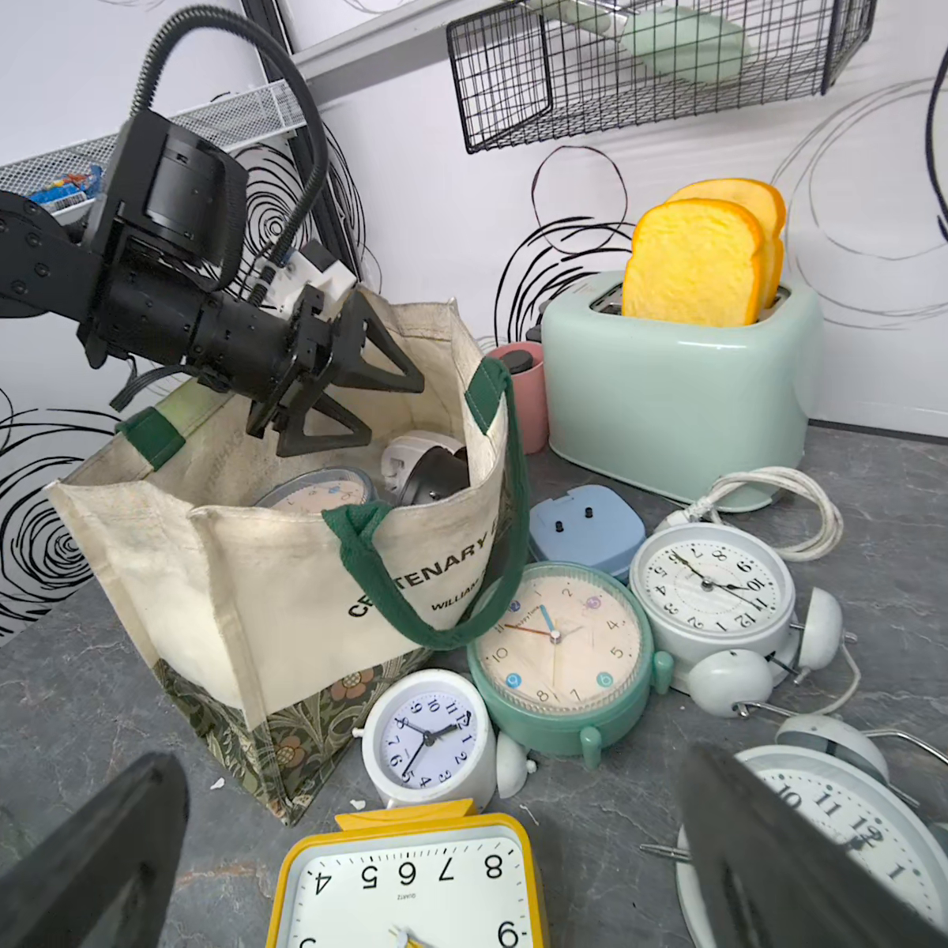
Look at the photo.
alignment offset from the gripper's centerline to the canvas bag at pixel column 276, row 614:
Left by 0.091 metres / down by 0.116 metres.
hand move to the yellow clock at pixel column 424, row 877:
Left by 0.006 metres / down by 0.233 metres / forward by 0.108 metres.
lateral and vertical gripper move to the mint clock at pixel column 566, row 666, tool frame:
Right by 0.087 metres / down by 0.177 metres.
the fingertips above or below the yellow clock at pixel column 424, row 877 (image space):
Above.
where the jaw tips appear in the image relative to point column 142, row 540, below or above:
Below.
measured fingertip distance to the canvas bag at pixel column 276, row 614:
0.229 metres.
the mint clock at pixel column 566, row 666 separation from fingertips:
0.281 metres.
